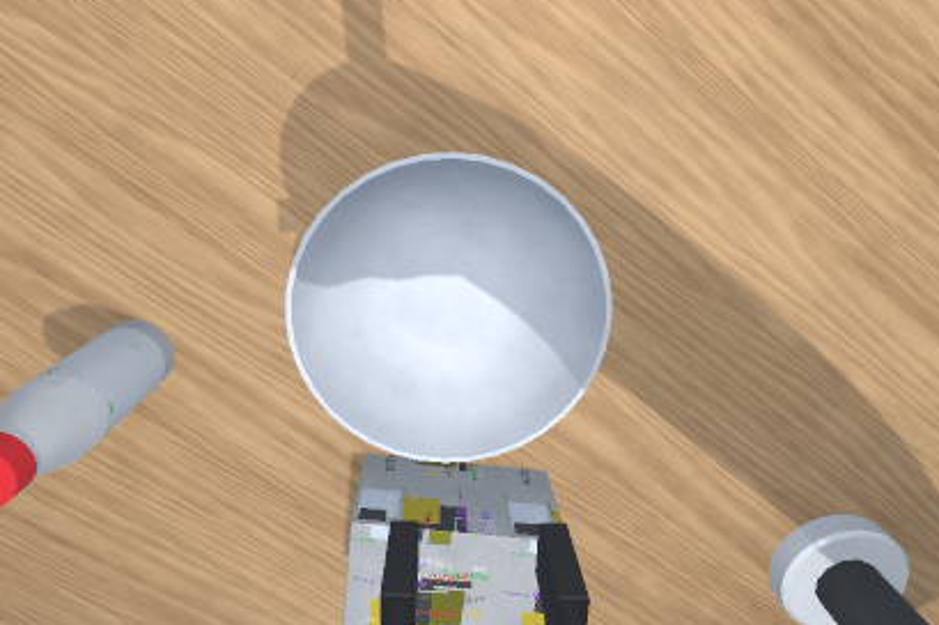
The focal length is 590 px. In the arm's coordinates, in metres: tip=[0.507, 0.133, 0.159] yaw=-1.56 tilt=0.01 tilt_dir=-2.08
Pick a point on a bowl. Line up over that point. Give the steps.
Bowl: pixel (448, 306)
Spot straight below the gripper: (453, 293)
Gap right in the image: about -0.003 m
Gap up in the image: about -0.009 m
Image right, in the arm's axes = (cos(yaw), sin(yaw)) = (cos(-1.56), sin(-1.56)) = (0.011, -1.000)
Image up, in the arm's axes = (-sin(yaw), cos(yaw)) = (1.000, 0.011)
Move = gap right * image right + gap up * image up = -0.003 * (0.011, -1.000) + (-0.009) * (1.000, 0.011) = (-0.009, 0.003) m
Target = tip + move = (0.507, 0.133) + (-0.009, 0.003) = (0.498, 0.136) m
Distance to move = sqrt((-0.009)^2 + 0.003^2) = 0.009 m
Lined up before the move (within 0.02 m)? 0.009 < 0.02, so yes
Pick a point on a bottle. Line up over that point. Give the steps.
Bottle: pixel (60, 414)
Spot straight below the gripper: (453, 293)
Gap right in the image: about -0.187 m
Gap up in the image: about -0.033 m
Image right, in the arm's axes = (cos(yaw), sin(yaw)) = (cos(-1.56), sin(-1.56)) = (0.011, -1.000)
Image up, in the arm's axes = (-sin(yaw), cos(yaw)) = (1.000, 0.011)
Move = gap right * image right + gap up * image up = -0.187 * (0.011, -1.000) + (-0.033) * (1.000, 0.011) = (-0.035, 0.187) m
Target = tip + move = (0.507, 0.133) + (-0.035, 0.187) = (0.472, 0.320) m
Distance to move = sqrt((-0.035)^2 + 0.187^2) = 0.190 m
Lined up before the move (within 0.02 m)? 0.190 >= 0.02, so no
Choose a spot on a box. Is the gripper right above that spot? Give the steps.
Box: pixel (455, 548)
Spot straight below the gripper: (453, 293)
Gap right in the image: about 0.003 m
Gap up in the image: about -0.133 m
Image right, in the arm's axes = (cos(yaw), sin(yaw)) = (cos(-1.56), sin(-1.56)) = (0.011, -1.000)
Image up, in the arm's axes = (-sin(yaw), cos(yaw)) = (1.000, 0.011)
Move = gap right * image right + gap up * image up = 0.003 * (0.011, -1.000) + (-0.133) * (1.000, 0.011) = (-0.133, -0.004) m
Target = tip + move = (0.507, 0.133) + (-0.133, -0.004) = (0.374, 0.129) m
Distance to move = sqrt((-0.133)^2 + (-0.004)^2) = 0.133 m
Lined up (within 0.02 m)? 0.133 >= 0.02, so no
